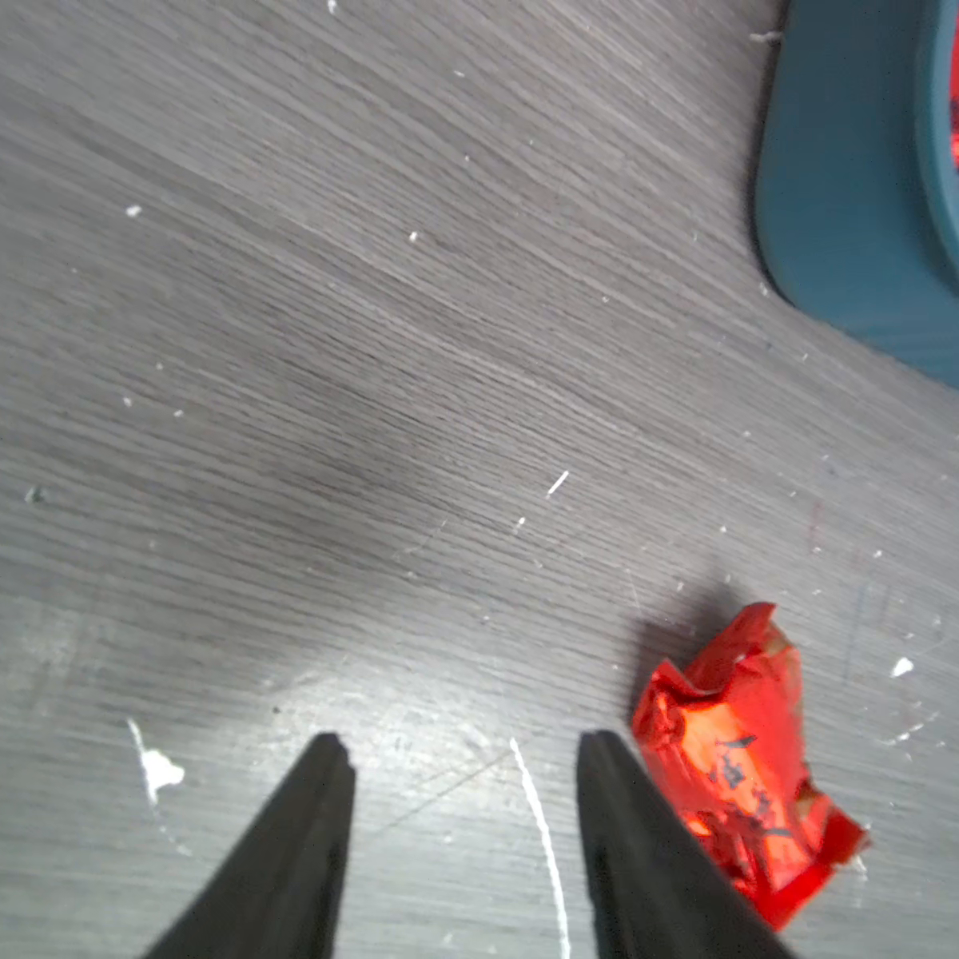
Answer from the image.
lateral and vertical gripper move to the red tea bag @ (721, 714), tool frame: 80 millimeters right, 46 millimeters down
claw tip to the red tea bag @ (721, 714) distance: 104 millimeters
